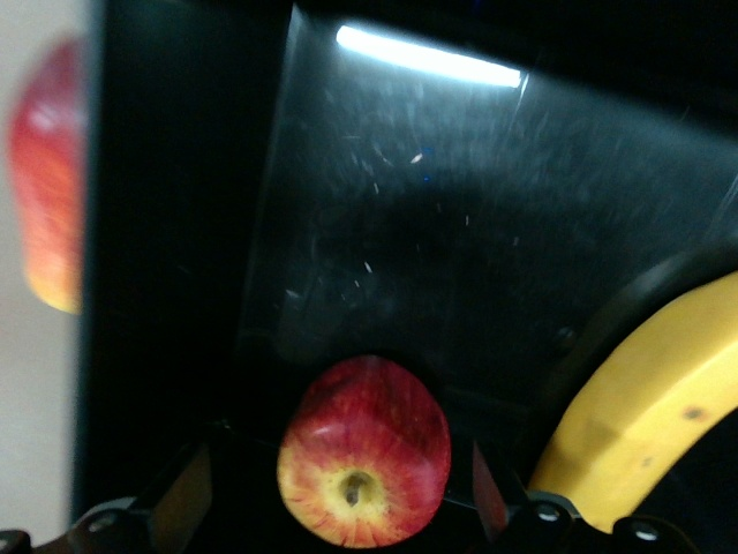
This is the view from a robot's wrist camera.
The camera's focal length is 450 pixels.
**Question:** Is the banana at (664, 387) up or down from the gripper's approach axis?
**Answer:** Go up.

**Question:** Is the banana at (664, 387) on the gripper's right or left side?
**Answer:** Going by the photo, right.

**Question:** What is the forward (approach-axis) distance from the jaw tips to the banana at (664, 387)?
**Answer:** 0.8cm.

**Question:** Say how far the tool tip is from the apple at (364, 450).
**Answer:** Something like 0.8cm.

